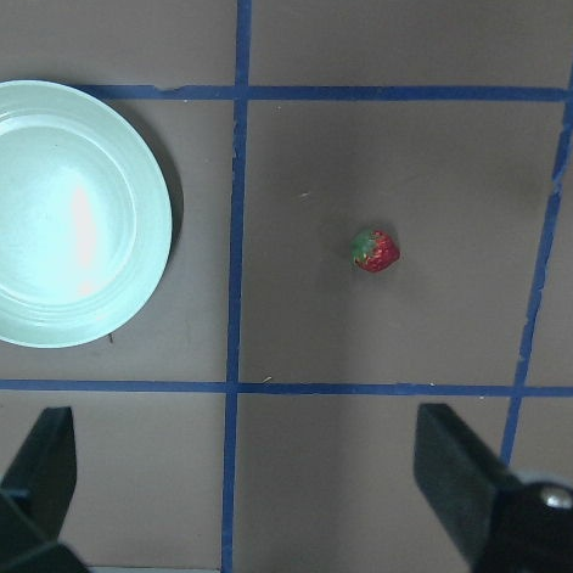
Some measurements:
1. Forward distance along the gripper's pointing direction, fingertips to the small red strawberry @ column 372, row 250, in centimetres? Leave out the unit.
26.6
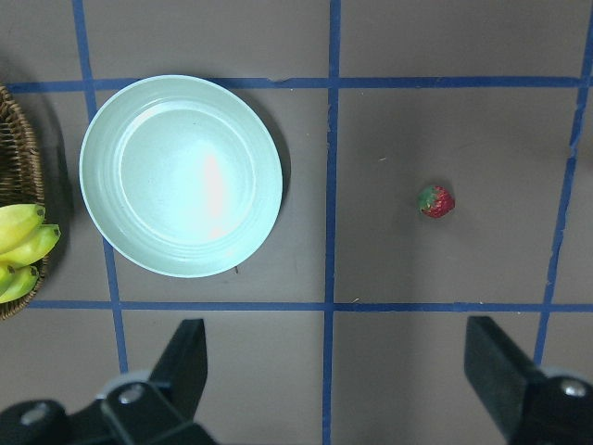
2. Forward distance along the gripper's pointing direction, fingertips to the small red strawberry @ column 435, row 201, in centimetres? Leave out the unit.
26.7
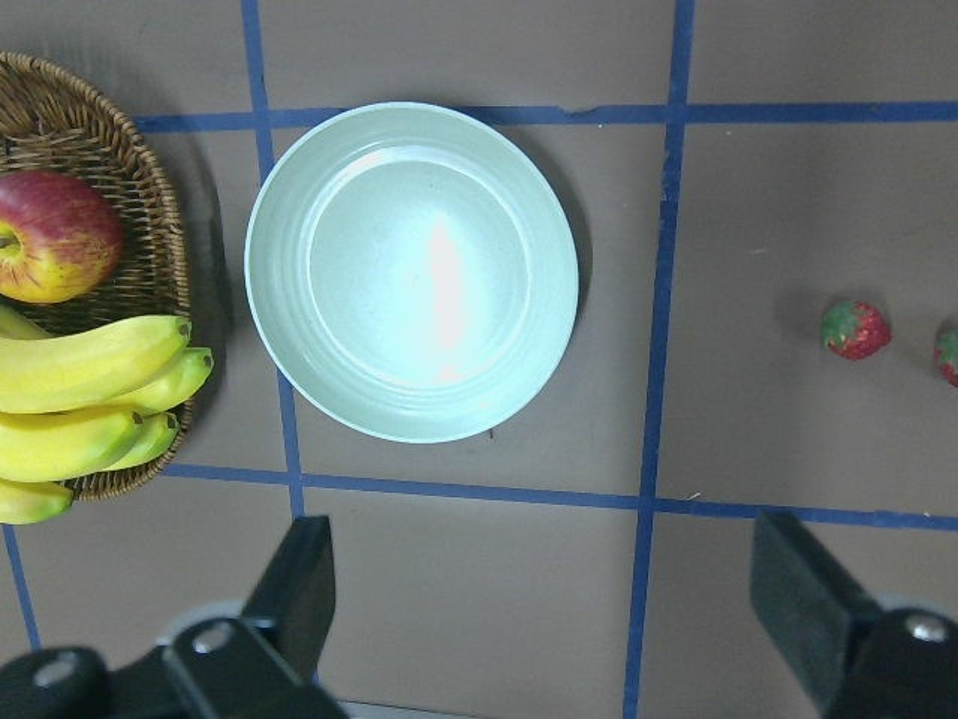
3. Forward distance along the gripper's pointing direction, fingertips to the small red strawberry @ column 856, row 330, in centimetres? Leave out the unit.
22.3
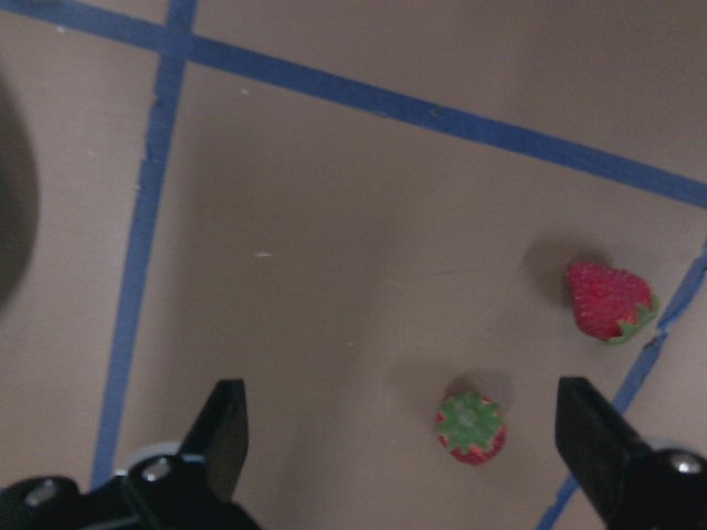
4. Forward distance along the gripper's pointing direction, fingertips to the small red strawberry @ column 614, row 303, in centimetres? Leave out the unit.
5.2
